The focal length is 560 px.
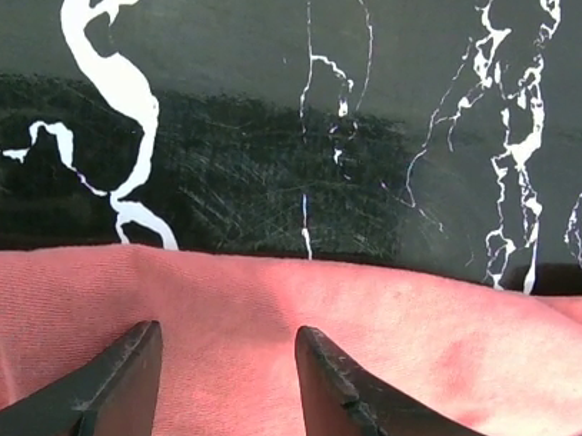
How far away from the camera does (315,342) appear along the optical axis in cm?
13.3

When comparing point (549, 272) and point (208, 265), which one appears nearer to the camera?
point (208, 265)

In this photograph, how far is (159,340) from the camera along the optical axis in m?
0.14

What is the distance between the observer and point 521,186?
202mm

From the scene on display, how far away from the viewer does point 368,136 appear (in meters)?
0.17

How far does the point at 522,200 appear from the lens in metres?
0.20

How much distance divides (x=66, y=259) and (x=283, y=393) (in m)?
0.07

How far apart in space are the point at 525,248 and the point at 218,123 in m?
0.12

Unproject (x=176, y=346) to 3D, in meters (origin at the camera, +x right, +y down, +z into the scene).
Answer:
(-0.031, 0.034, 0.145)

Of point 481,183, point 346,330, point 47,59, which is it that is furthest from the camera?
point 481,183

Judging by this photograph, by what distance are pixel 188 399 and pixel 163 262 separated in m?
0.04

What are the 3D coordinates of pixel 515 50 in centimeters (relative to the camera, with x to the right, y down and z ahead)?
(7.2, -5.4, 19.4)

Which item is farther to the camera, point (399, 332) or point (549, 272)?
point (549, 272)

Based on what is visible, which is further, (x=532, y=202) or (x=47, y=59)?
(x=532, y=202)

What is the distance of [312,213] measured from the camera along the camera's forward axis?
0.17 metres

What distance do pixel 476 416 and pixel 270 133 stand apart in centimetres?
12.0

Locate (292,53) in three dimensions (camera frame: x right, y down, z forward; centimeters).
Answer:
(0.0, -4.5, 15.9)

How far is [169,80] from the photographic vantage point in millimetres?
145

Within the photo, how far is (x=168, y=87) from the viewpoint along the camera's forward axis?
0.14 m

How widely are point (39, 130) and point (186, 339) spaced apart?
65 mm

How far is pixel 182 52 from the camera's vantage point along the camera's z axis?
146 mm

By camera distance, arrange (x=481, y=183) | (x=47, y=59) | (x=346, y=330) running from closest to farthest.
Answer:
(x=47, y=59), (x=346, y=330), (x=481, y=183)

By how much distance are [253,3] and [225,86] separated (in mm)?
23
